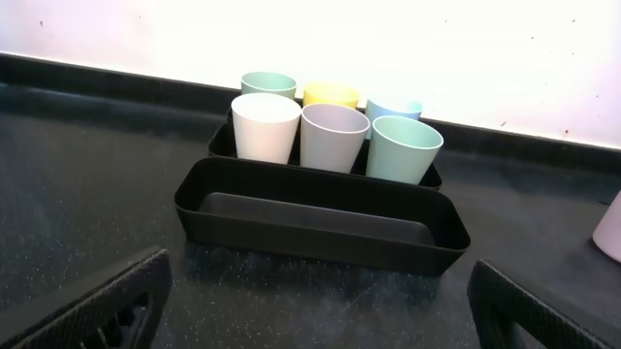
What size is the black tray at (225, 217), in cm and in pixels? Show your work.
Actual size ~ 27.0 cm
Edges: (176, 194), (469, 237)
Size in the image = sqrt((469 - 176)**2 + (237 - 194)**2) = 296 px
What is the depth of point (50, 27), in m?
0.49
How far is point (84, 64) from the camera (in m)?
0.52
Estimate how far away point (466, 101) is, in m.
0.49
